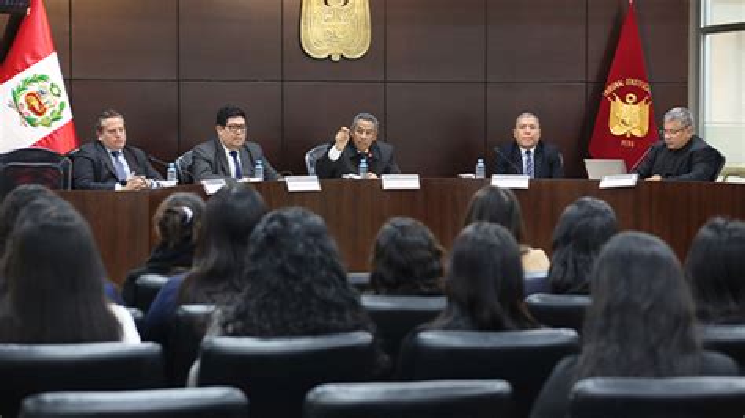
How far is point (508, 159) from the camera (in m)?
14.068
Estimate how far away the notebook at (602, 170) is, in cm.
1539.9
